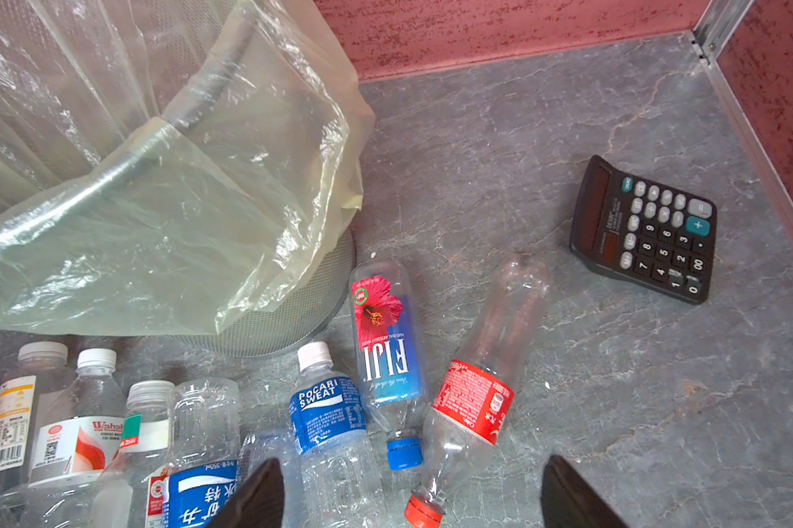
Suppose a hand passes sideways just in front of the lens, blocking the calculator near (641, 223) later than the blue-labelled bottle near (387, 336). From which side, left or right, did it enter? left
If you read the image row by row starting at the bottom edge, which of the red-labelled bottle near (465, 416) or the blue-labelled bottle near (387, 336) comes up first? the red-labelled bottle
Which way should the calculator near (641, 223) slide to reach the nearer side edge of the photo, left or right? right
